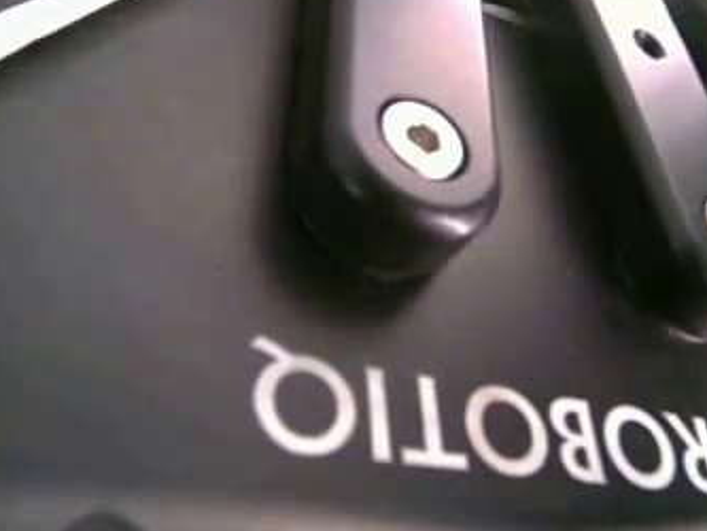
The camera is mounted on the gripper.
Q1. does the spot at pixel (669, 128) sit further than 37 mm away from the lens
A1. yes

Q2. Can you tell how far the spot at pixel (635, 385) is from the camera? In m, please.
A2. ~0.08 m

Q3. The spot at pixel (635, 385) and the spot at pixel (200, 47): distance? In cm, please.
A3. ~5 cm

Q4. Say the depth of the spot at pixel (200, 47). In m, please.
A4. ~0.08 m

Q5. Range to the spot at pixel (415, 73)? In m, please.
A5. ~0.08 m

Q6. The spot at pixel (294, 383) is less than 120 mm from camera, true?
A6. yes

